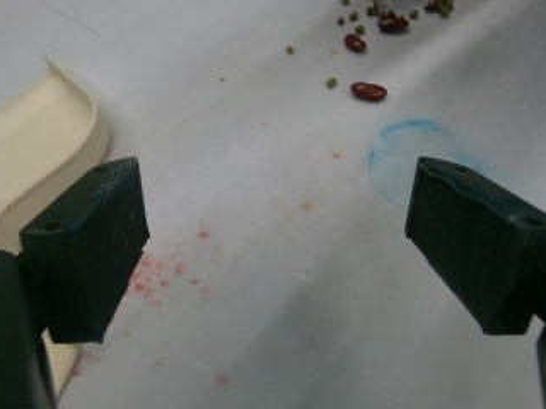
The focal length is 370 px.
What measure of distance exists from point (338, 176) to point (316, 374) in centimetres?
8.1

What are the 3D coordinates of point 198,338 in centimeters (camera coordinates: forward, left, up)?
(13.6, 2.8, -5.0)

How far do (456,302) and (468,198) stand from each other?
0.063 m

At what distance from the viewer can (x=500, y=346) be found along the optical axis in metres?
0.122

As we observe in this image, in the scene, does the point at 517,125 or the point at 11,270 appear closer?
the point at 11,270

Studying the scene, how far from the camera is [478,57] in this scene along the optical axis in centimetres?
18.7

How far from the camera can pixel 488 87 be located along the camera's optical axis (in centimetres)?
17.6

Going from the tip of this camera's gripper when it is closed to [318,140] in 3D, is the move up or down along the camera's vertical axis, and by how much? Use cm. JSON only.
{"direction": "up", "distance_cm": 2.5}

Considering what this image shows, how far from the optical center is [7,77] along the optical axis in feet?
0.801

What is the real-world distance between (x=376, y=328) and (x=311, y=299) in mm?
24

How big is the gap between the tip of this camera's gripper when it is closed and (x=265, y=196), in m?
0.056

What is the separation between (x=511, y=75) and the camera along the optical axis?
0.178 m

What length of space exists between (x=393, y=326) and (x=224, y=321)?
6.0 centimetres

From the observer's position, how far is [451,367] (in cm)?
12.0

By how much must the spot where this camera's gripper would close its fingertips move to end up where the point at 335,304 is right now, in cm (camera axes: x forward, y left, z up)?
(2.8, -2.2, -4.1)

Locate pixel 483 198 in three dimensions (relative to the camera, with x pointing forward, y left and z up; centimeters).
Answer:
(8.1, -4.5, 0.1)

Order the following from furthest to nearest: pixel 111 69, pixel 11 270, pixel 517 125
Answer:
pixel 111 69 > pixel 517 125 > pixel 11 270

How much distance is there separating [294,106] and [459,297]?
12.7cm

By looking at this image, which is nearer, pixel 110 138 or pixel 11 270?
pixel 11 270

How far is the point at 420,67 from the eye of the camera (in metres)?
0.189

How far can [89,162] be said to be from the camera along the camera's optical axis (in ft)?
0.581

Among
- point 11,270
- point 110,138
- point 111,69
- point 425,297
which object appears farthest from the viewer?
point 111,69

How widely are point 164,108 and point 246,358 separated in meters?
0.140

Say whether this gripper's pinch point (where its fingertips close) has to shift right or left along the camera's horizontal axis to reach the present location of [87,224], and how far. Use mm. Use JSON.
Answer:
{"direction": "left", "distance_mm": 38}

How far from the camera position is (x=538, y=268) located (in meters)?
0.073

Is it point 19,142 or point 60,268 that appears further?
point 19,142

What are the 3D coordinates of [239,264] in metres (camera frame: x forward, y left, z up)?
(0.149, 0.014, -0.024)
